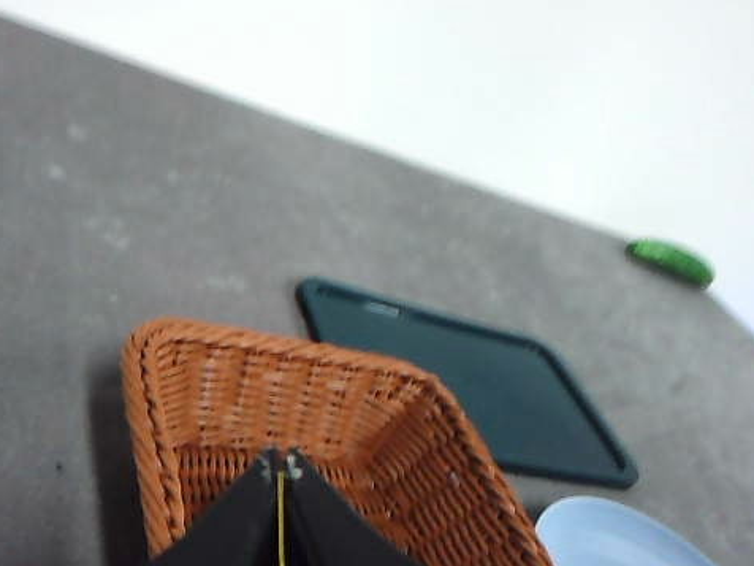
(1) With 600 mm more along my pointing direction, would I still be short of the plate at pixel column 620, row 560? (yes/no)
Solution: No
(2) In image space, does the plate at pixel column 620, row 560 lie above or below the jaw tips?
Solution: Below
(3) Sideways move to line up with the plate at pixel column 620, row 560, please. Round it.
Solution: Right 9 in
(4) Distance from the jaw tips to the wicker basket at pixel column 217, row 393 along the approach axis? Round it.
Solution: ~8 in
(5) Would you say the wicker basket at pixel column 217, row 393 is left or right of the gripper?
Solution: Left
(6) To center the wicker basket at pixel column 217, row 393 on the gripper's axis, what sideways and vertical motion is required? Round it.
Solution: Left 1 in, down 3 in
